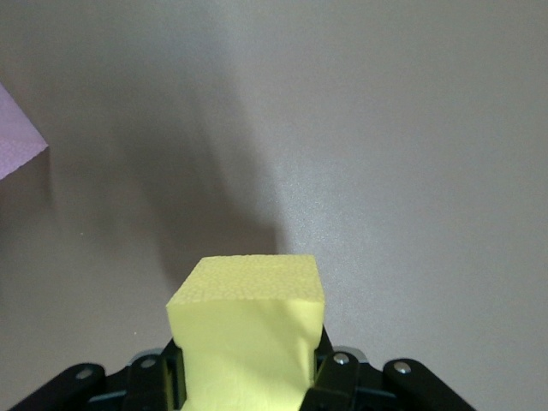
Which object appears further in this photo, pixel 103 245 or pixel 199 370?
pixel 103 245

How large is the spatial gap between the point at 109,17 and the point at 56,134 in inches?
3.16

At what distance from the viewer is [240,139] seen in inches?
8.61

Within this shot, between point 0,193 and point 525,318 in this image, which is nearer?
point 0,193

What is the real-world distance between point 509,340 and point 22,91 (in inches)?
14.99

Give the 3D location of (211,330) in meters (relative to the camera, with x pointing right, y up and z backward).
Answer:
(-0.023, -0.044, -0.119)

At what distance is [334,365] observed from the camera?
4.36 inches

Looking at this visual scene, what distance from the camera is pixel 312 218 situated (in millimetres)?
228

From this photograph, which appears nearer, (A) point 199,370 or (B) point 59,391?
(B) point 59,391

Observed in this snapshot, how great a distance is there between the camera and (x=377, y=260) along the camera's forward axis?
0.771ft

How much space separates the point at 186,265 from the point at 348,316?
0.120 m

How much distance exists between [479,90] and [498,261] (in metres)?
0.125

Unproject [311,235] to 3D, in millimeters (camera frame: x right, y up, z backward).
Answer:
(24, -20, -229)

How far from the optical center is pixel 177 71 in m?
0.211

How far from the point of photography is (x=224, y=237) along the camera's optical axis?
0.737 ft

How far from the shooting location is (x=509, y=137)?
23.4cm

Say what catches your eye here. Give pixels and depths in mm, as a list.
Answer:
- yellow block (249,330): 118 mm

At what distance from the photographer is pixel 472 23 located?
0.732 feet
